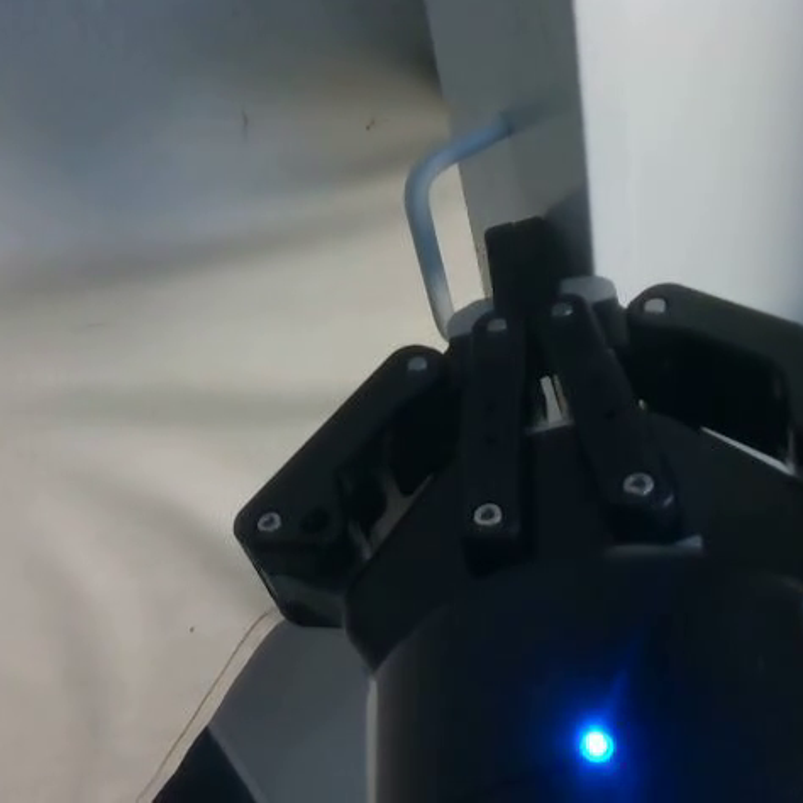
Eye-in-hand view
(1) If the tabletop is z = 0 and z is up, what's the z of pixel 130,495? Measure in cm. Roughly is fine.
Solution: 0 cm.
